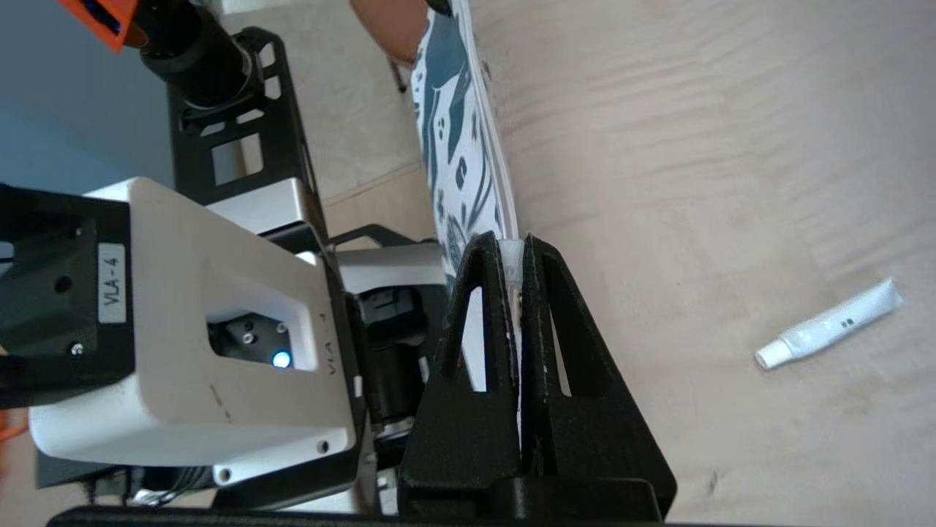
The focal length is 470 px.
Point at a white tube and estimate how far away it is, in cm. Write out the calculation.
Pixel: (826, 325)
Edge pixels: (758, 364), (898, 292)
Apparent size = sqrt((898 - 758)**2 + (364 - 292)**2) = 157 px
True size ~ 6.9 cm
Distance = focal length * true size / apparent size = 470 * 6.9 / 157 = 20.7 cm
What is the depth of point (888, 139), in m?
0.23
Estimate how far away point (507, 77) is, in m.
0.30
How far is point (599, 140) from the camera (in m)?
0.27
